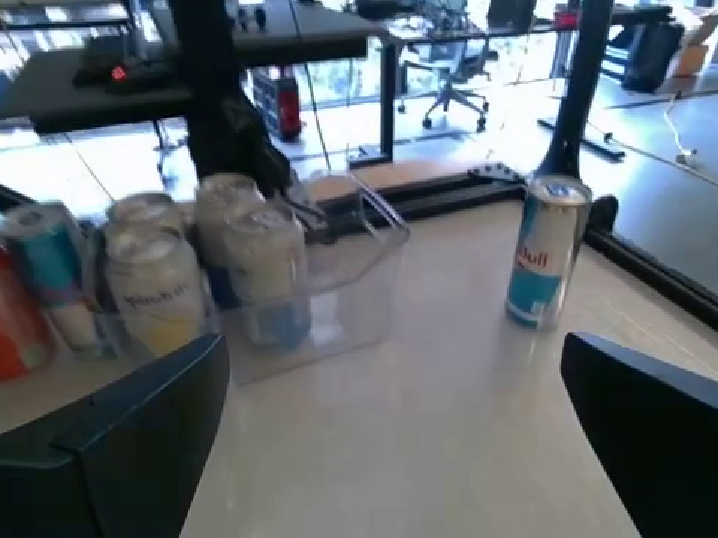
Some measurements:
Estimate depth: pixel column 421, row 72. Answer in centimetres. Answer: Pixel column 421, row 72 sits about 336.2 cm away.
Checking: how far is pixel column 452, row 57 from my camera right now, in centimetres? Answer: Its depth is about 331.5 cm.
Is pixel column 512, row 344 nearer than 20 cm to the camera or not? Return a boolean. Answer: False
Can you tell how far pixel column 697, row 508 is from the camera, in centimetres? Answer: Pixel column 697, row 508 sits about 7.1 cm away.
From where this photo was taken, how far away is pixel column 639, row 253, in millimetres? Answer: About 549 mm from the camera.
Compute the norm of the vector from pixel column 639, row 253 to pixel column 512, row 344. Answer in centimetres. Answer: Roughly 21.8 cm in a straight line.
